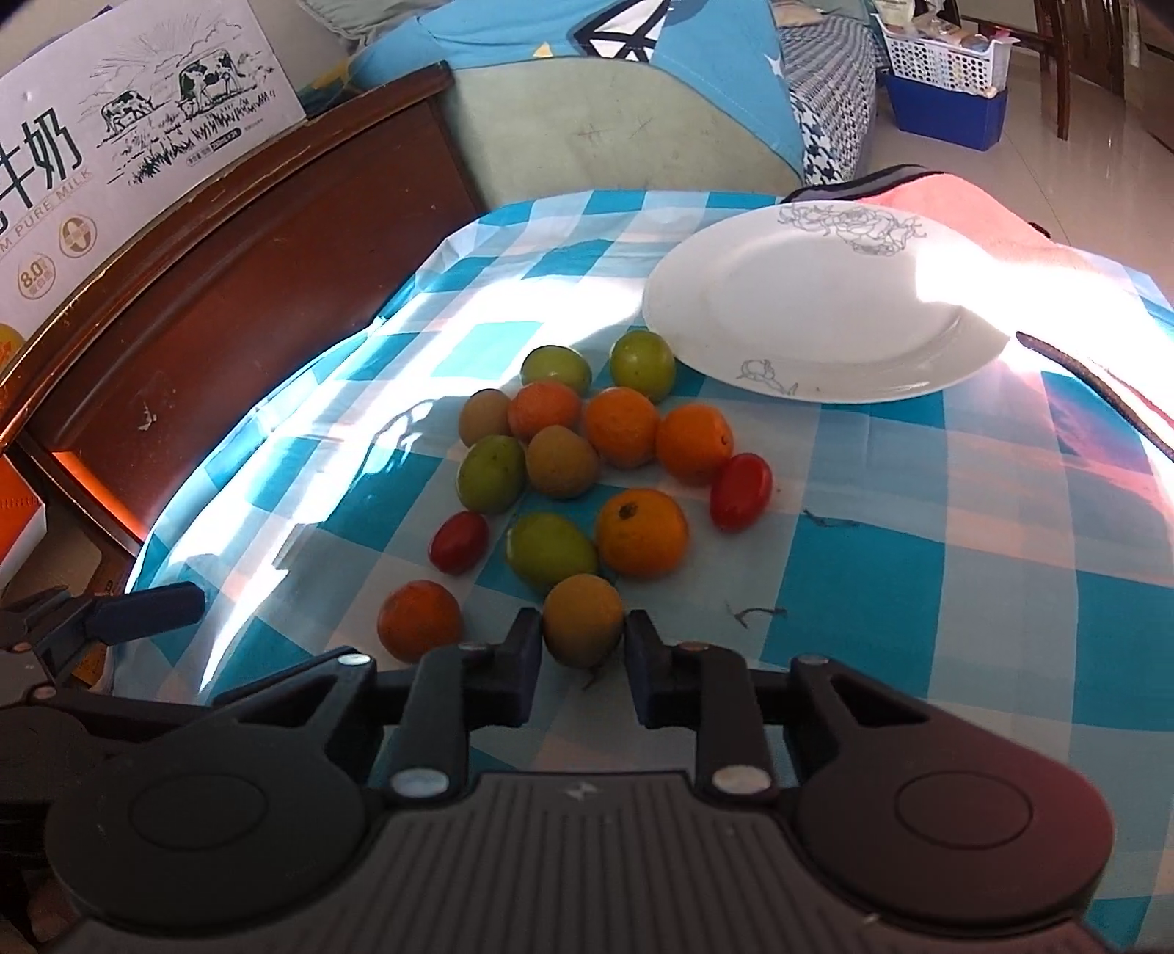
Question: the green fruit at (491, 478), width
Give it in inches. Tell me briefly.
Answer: Approximately 1.1 inches.

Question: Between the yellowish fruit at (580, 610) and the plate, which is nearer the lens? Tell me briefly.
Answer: Closer: the yellowish fruit

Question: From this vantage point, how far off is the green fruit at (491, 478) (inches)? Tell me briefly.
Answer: Depth: 8.6 inches.

